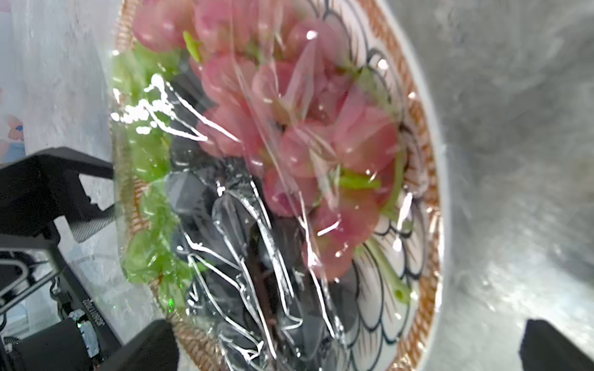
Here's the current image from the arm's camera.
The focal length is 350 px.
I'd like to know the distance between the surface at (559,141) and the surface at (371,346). The segment joining the surface at (559,141) and the surface at (371,346) has a length of 8.9 cm.
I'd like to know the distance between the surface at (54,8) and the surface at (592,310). The segment joining the surface at (54,8) and the surface at (592,310) has a length of 46.5 cm.
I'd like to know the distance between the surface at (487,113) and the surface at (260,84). The segment joining the surface at (487,113) and the surface at (260,84) has a length of 7.7 cm.
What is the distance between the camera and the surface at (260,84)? From where the picture was taken, the surface at (260,84) is about 11.8 cm away.
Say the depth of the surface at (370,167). Measured from the camera, the surface at (370,167) is 10.4 cm away.
